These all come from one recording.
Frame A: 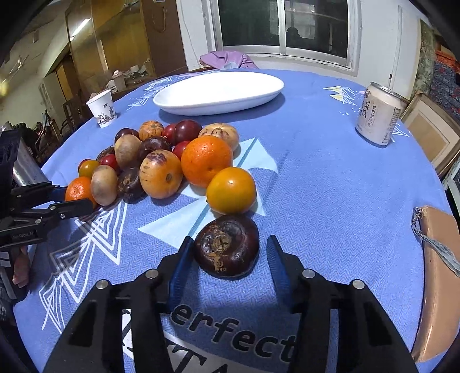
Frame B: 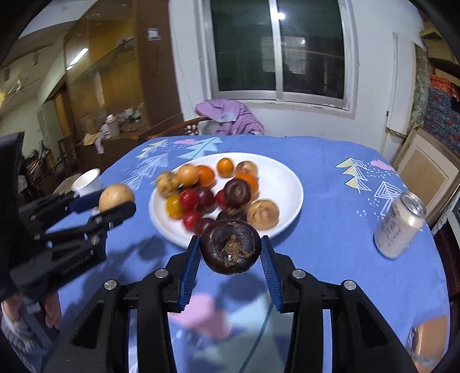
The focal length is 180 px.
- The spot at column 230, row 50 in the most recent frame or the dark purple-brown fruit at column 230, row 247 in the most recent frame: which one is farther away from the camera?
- the spot at column 230, row 50 in the most recent frame
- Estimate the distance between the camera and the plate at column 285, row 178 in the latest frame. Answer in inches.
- 12.5 inches
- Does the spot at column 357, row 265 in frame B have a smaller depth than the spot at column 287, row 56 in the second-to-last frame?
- yes
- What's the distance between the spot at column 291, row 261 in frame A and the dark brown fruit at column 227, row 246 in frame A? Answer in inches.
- 1.6 inches
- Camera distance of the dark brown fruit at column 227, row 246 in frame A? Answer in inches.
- 4.2 inches
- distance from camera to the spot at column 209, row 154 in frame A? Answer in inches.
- 5.5 inches
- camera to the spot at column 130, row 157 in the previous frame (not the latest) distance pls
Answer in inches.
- 7.0 inches
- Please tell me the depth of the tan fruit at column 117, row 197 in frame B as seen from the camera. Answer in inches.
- 5.9 inches
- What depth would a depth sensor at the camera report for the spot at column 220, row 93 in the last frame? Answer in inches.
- 52.3 inches
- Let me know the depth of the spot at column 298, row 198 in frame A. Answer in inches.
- 6.0 inches
